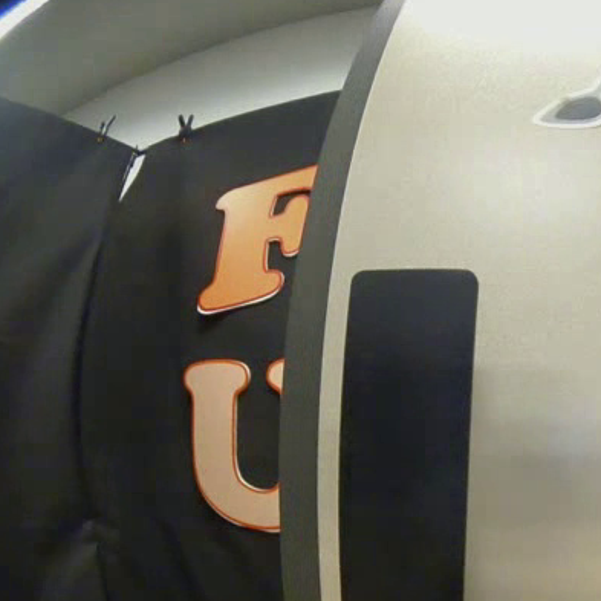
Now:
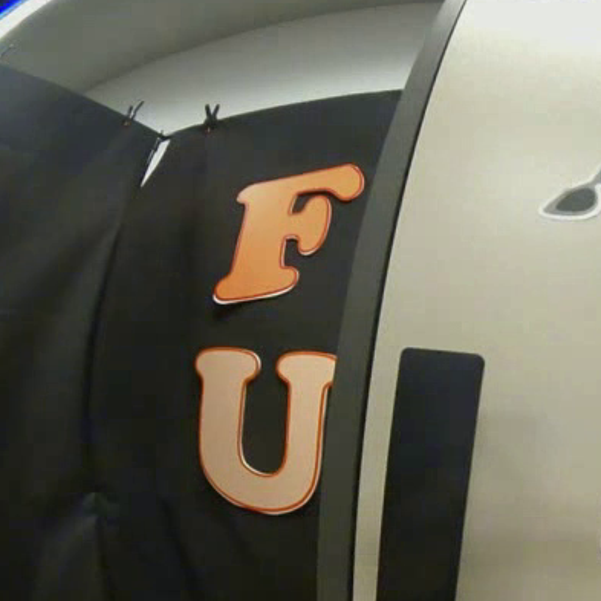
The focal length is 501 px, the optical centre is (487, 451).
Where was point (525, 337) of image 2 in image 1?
[535, 260]
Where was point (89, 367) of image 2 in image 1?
[78, 389]
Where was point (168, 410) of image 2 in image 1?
[161, 429]
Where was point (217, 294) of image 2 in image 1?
[202, 304]
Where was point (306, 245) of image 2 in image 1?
[289, 246]
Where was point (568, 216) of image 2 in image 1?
[571, 124]
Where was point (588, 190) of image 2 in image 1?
[591, 98]
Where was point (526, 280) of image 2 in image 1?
[527, 196]
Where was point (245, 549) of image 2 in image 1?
[251, 572]
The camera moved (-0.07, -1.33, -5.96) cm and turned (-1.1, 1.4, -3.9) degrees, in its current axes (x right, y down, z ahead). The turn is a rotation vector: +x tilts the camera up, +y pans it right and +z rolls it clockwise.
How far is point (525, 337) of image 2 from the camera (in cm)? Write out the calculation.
Match in image 1: (535, 260)
Lens distortion: too large to triangulate
Depth by eye ≈ 20.1 cm
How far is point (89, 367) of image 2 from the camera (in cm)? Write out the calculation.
Match in image 1: (78, 389)
Lens distortion: too large to triangulate
Depth by eye ≈ 82.0 cm
